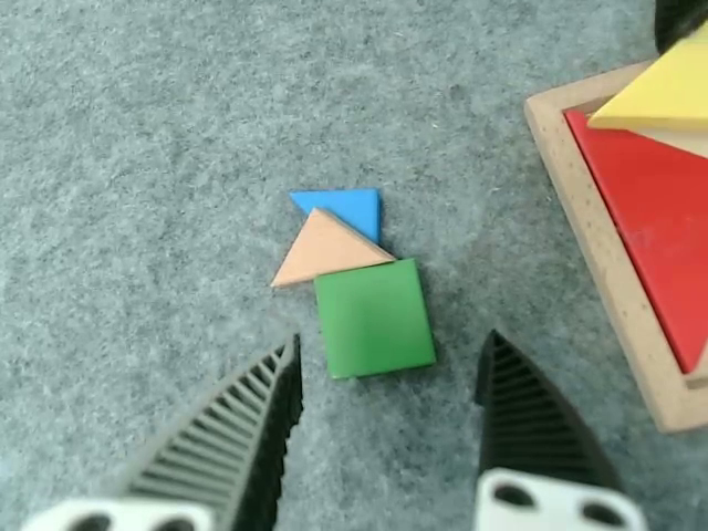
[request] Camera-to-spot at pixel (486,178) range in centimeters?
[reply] 16.7
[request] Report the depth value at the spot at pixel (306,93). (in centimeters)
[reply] 19.1
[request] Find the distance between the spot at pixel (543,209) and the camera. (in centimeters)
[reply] 16.0
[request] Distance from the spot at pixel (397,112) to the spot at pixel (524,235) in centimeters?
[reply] 6.4
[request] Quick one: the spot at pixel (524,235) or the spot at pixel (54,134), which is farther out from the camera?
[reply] spot at pixel (54,134)
